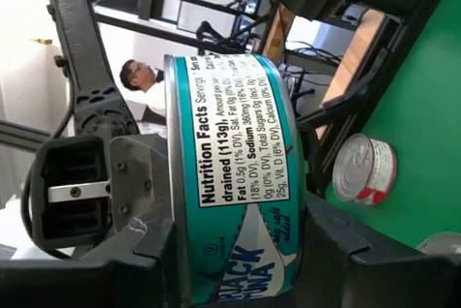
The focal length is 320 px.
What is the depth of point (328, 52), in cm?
146.6
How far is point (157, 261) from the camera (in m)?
0.056
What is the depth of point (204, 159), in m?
0.077
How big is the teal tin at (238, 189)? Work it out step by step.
True size ~ 7.0 cm
Edge pixels: (230, 55), (245, 299)
Size in the image = sqrt((245 - 230)**2 + (299 - 55)**2) = 244 px
